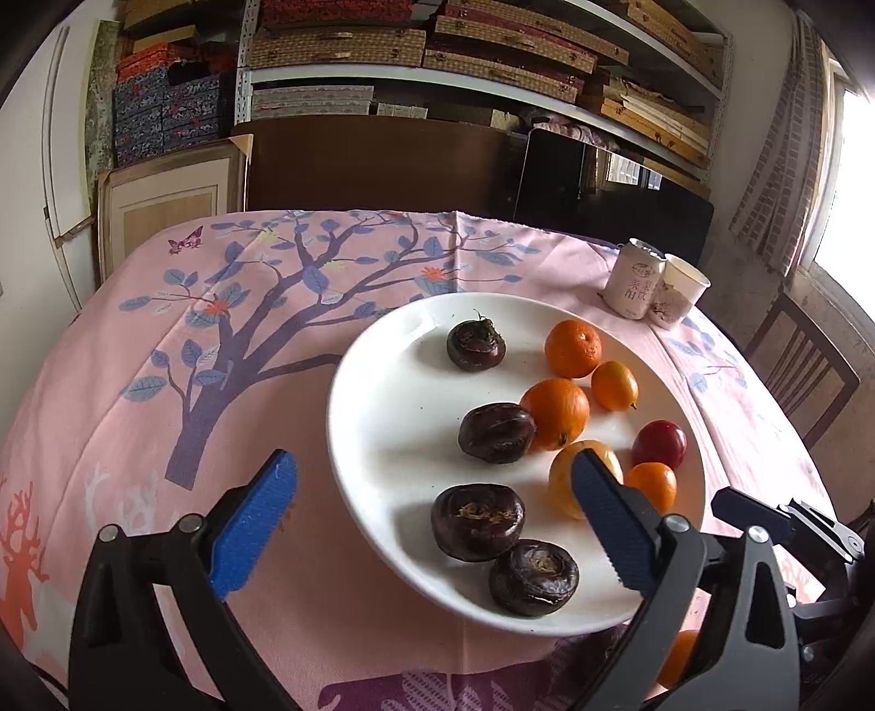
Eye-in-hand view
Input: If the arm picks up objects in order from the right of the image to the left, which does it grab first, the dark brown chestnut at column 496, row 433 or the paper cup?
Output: The paper cup.
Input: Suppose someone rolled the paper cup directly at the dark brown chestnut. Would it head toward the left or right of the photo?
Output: Left.
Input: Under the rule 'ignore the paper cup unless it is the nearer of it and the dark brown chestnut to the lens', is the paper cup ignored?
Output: Yes.
